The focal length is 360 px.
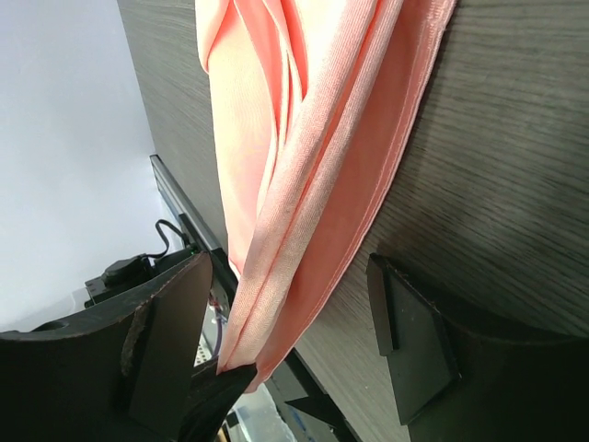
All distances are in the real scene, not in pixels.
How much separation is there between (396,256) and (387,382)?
7.7cm

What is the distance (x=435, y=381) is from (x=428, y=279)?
53 millimetres

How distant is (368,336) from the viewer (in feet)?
0.595

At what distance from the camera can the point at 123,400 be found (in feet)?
0.254

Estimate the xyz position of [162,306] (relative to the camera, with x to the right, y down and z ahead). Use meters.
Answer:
(-0.036, 0.023, 0.098)

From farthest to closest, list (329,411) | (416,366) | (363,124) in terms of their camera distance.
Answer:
(329,411) > (363,124) > (416,366)

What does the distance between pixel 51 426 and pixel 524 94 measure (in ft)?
0.380

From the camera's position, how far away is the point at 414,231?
12.9cm

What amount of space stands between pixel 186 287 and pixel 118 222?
2.286 ft

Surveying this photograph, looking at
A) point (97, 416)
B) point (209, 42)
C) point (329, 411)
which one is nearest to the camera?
point (97, 416)

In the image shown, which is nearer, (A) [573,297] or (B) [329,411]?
(A) [573,297]

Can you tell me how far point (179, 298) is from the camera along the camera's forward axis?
0.112 meters

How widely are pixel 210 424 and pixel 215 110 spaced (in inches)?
7.27

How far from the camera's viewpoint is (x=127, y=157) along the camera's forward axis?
67.9cm

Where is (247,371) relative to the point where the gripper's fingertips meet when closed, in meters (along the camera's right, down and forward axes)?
(-0.024, 0.065, 0.049)

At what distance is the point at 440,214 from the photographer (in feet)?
0.381

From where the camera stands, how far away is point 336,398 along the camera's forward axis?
24.7cm

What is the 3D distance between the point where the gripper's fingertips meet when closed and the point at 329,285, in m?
0.030

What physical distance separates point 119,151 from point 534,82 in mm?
705

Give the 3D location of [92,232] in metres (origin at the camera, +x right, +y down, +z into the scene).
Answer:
(-0.406, 0.024, 0.715)

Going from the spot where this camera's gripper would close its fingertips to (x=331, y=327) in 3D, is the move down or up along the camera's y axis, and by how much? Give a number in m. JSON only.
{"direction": "down", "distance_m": 0.046}

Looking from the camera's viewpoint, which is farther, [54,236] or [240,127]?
[54,236]

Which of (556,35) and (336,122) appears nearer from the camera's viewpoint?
(556,35)

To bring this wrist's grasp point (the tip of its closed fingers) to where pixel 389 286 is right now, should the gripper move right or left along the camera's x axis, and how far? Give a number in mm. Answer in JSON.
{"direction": "right", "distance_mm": 35}

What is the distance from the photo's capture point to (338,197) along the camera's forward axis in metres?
0.146

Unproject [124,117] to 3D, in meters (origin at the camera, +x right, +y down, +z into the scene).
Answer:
(-0.306, -0.184, 0.639)

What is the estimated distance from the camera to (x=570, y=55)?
73 mm
